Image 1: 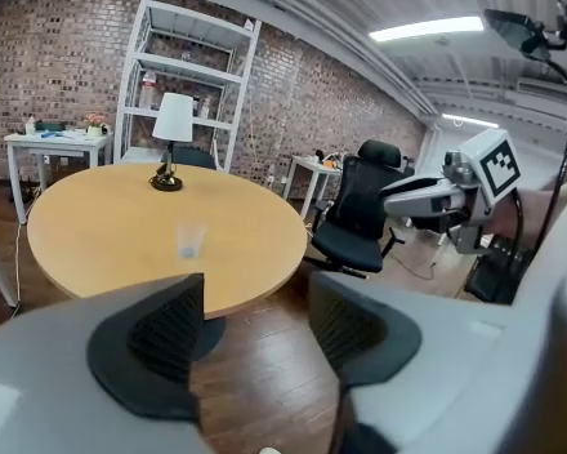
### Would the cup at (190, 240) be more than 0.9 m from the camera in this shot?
no

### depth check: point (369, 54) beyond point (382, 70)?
no

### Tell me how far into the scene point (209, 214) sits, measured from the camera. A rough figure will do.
0.6 m

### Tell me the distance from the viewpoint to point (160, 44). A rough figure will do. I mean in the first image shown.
1.2 m

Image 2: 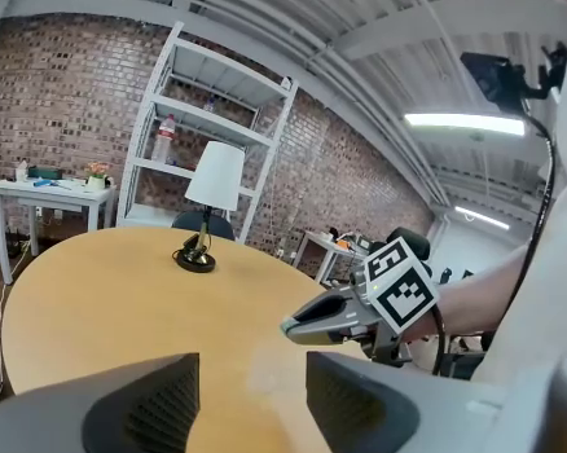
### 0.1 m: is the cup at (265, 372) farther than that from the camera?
yes

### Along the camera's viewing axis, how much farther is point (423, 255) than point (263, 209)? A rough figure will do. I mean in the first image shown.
2.0 m

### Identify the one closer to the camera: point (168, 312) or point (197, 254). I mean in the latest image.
point (168, 312)

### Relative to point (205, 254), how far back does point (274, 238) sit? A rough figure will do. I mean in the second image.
2.0 m

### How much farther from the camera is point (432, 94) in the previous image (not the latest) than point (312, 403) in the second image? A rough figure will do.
3.3 m

